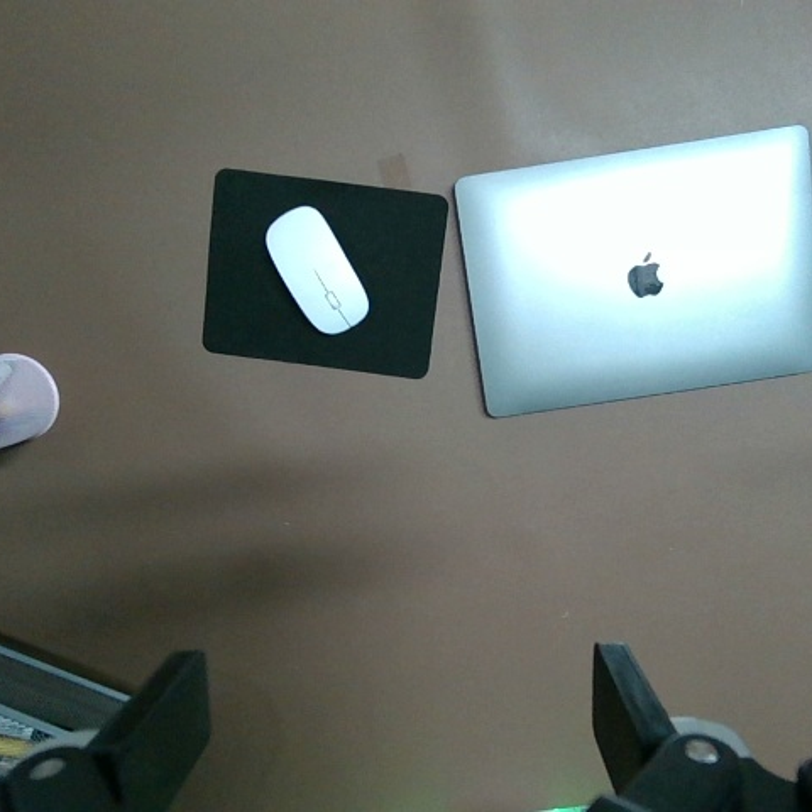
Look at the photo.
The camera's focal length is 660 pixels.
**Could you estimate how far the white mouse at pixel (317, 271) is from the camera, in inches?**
Approximately 22.2 inches.

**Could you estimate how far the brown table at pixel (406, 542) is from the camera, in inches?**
Approximately 24.4 inches.

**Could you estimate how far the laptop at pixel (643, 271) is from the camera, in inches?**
Approximately 22.5 inches.

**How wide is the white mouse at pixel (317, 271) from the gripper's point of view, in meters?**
Approximately 0.058 meters.

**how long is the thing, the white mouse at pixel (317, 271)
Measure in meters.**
Approximately 0.113 meters.

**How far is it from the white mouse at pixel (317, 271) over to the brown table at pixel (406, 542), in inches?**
Approximately 10.2 inches.

